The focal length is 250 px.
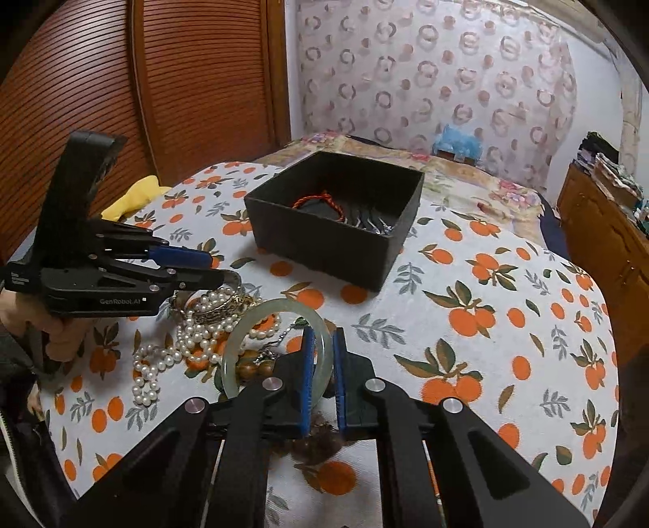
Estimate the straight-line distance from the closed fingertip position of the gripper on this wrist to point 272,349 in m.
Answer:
0.053

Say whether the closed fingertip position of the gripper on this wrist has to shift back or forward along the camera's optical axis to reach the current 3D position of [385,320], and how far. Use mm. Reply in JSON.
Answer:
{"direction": "forward", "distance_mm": 49}

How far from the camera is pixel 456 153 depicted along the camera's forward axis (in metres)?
1.498

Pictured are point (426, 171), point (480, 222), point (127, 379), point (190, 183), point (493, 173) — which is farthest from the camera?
point (493, 173)

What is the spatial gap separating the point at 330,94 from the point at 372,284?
219.2 centimetres

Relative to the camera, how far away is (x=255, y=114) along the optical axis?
105.3cm

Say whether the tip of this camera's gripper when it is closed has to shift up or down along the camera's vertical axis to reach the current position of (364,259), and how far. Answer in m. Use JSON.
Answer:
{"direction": "up", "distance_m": 0.047}

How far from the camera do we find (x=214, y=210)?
29.9 cm

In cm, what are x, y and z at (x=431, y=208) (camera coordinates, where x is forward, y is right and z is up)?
(27.7, 13.2, 7.9)

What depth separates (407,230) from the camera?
0.739 ft

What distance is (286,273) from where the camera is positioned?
0.704 ft

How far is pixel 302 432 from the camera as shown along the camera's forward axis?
67 millimetres

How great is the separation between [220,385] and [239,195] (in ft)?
0.843

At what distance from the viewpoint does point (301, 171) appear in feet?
0.838

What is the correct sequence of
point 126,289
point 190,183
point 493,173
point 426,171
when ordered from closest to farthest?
1. point 126,289
2. point 190,183
3. point 426,171
4. point 493,173

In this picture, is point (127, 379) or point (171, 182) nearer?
point (127, 379)

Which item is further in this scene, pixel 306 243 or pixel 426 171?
pixel 426 171

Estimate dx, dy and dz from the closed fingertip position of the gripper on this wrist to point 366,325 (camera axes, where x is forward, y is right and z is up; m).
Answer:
(0.047, 0.030, 0.000)

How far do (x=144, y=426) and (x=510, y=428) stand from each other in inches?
9.88

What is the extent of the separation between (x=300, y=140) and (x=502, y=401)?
1.469 meters

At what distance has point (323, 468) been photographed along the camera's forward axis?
10.9cm

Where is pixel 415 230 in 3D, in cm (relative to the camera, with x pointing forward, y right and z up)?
(25.1, 9.7, 4.6)

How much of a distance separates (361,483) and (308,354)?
87 millimetres

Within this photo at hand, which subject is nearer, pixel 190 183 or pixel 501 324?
pixel 501 324

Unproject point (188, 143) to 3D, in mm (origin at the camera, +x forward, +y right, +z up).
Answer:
(796, -541, 524)

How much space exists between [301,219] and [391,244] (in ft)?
0.221

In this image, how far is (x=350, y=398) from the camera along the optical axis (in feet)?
0.250
